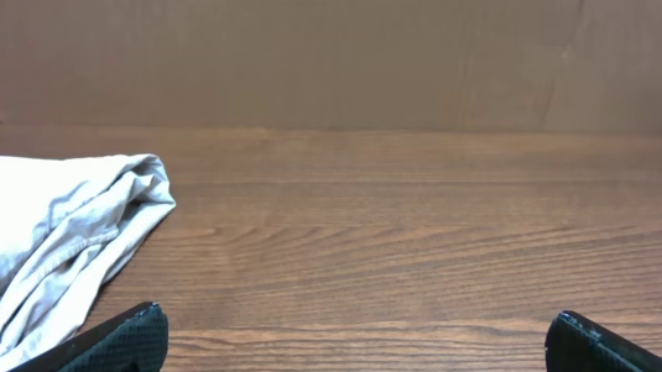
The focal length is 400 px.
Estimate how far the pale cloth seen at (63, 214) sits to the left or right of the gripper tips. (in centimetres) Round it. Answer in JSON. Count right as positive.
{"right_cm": -23}
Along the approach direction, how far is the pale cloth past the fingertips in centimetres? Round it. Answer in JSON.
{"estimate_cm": 20}
